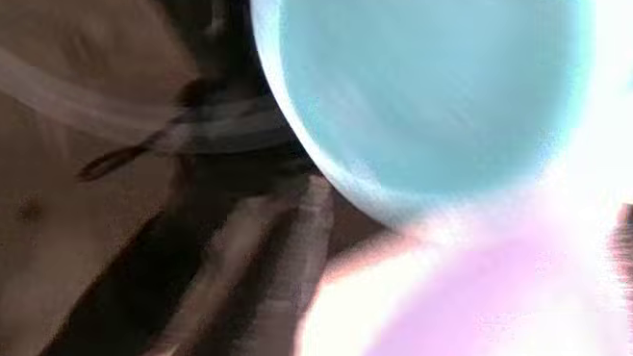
Is point (x=29, y=18) in front of point (x=498, y=343), as seen from the camera? -> yes
What's the distance between point (x=498, y=343) and point (x=29, y=18)? Use centimetres. Leave out the unit. -> 24.1
What's the distance from my viewpoint to point (x=8, y=207)? Use centimetres. Leave out the unit. -> 26.0
Tell me the distance from the viewpoint to point (x=240, y=168). Use centimetres. Leave out the unit. -> 27.4
What distance separates point (x=5, y=351) from the camera? Use centimetres. Leave out the unit. -> 26.3
What's the z-distance of point (x=362, y=320) from the camera? Use centimetres. Leave out the unit. -> 28.1
Based on this photo, what's the distance between point (x=240, y=168) and point (x=362, y=320)? Use centimetres. Leave out the unit. -> 8.6
Distance of point (x=533, y=243) from camera < 40 cm? -> yes
